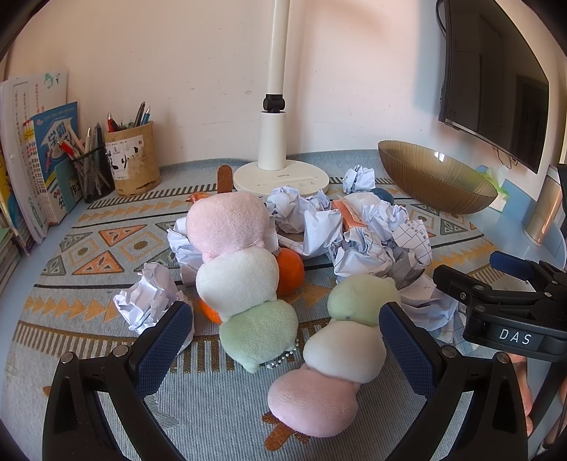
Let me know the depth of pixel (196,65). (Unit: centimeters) approx. 30.3 cm
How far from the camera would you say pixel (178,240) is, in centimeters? approx. 17.9 cm
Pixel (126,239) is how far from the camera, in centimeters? approx. 23.3 cm
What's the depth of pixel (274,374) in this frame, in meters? approx. 0.127 m
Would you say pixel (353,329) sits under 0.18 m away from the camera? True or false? true
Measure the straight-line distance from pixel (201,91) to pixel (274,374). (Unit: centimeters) approx. 43.5 cm
